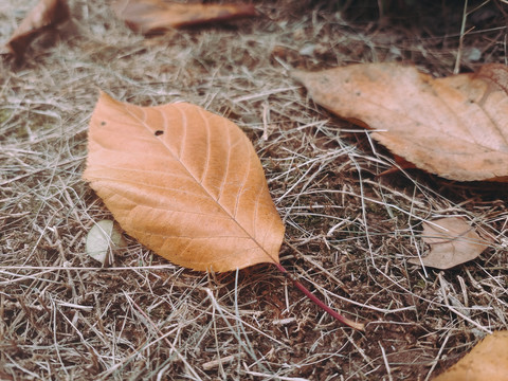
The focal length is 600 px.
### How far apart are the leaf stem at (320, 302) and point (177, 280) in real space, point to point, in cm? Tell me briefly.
It comes to 4.0 centimeters.

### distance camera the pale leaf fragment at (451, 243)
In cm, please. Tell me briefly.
The depth is 17.1 centimeters.

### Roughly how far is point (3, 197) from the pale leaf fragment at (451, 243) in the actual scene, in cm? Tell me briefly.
About 13.5 centimeters apart.

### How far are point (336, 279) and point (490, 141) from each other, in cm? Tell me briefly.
It's about 6.5 centimeters.

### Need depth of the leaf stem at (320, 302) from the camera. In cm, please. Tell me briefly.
I'd say 15.6 centimeters.

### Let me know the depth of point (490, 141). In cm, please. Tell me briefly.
I'd estimate 18.1 centimeters.

